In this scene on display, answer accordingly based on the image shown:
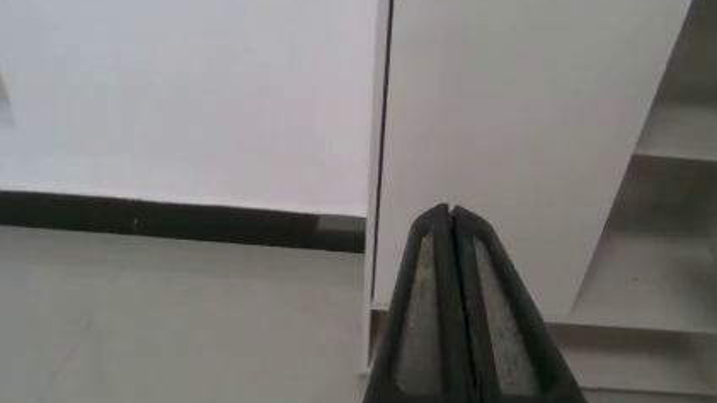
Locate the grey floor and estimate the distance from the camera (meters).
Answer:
[118, 380], 0.806 meters

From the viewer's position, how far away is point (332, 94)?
2.909ft

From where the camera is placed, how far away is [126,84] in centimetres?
90.5

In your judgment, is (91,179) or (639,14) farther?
(91,179)

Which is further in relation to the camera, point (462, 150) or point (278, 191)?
point (278, 191)

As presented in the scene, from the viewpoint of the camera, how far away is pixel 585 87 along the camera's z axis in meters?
0.546

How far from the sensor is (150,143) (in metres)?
0.956

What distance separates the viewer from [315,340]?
860mm

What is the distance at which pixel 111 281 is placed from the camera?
94.4 centimetres

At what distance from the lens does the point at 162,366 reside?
82.4 cm

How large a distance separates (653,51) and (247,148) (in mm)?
635

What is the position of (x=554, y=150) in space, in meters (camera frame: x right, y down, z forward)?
(0.212, -0.055, 0.586)

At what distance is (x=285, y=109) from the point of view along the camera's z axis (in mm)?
907

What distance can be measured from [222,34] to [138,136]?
23.4 cm

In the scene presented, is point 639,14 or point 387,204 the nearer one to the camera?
point 639,14

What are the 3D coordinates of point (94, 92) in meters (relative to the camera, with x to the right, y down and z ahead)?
(-0.412, -0.169, 0.917)

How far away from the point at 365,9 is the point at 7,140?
63.8cm

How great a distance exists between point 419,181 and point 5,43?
68.6 centimetres
